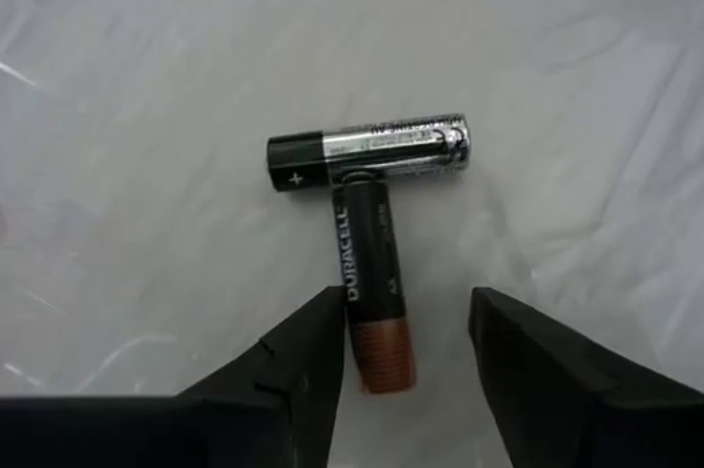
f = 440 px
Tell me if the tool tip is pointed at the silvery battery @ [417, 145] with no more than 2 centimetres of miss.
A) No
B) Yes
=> A
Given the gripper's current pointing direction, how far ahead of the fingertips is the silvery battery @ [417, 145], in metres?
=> 0.008 metres
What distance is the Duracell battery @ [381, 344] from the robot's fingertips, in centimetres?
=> 1.4 centimetres
